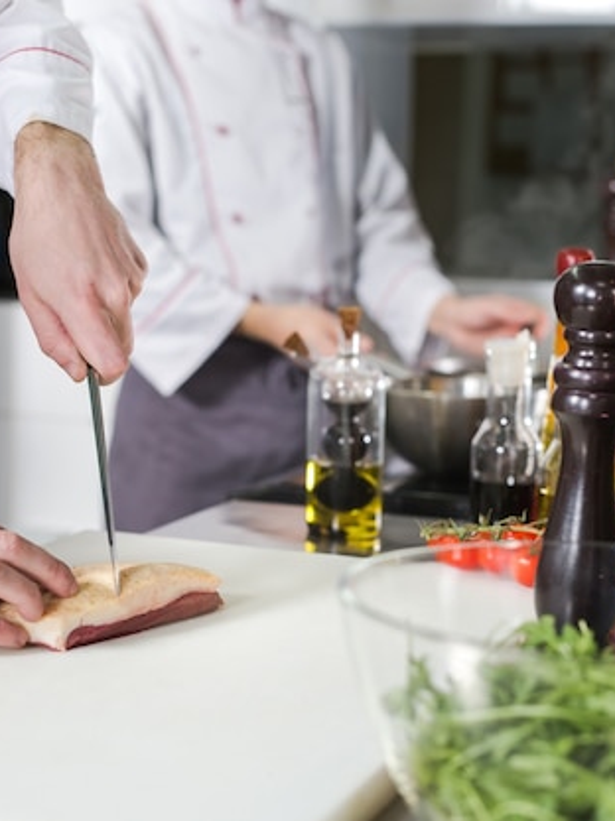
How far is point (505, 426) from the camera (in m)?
1.207
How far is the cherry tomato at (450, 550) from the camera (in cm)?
64.2
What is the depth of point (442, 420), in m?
1.442
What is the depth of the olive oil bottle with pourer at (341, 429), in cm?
126.6
